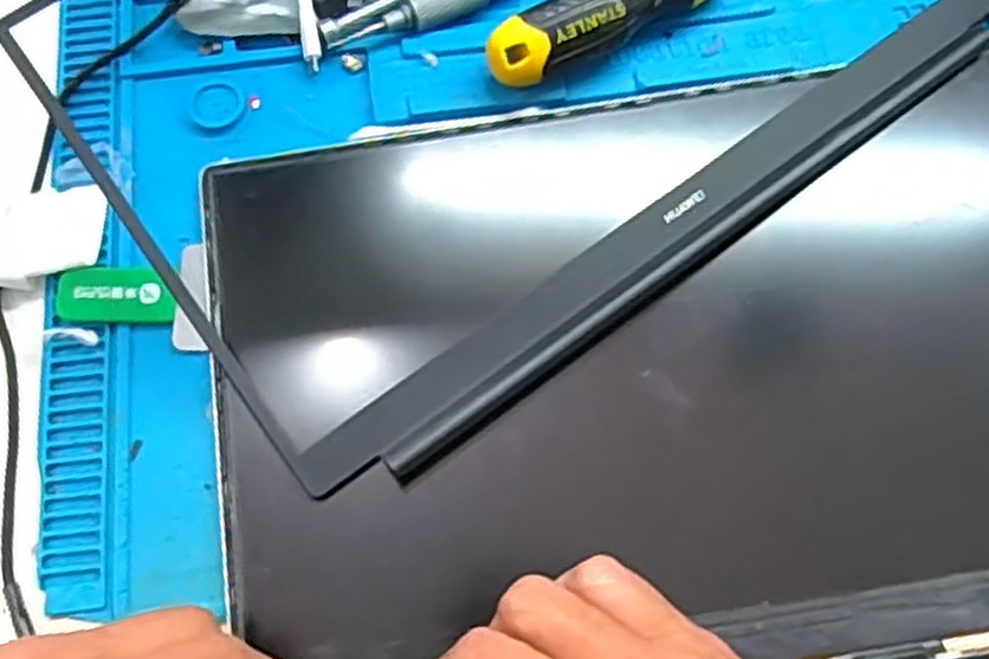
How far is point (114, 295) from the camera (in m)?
0.34
